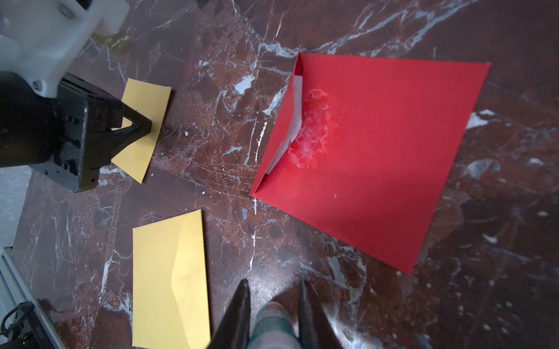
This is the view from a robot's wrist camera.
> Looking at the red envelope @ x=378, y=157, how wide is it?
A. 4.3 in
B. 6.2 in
A.
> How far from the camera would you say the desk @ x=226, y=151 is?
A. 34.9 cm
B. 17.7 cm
B.
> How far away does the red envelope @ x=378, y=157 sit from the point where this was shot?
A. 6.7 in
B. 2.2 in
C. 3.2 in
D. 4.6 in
D.
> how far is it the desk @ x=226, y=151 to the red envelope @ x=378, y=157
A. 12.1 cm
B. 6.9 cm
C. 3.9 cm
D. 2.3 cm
A.
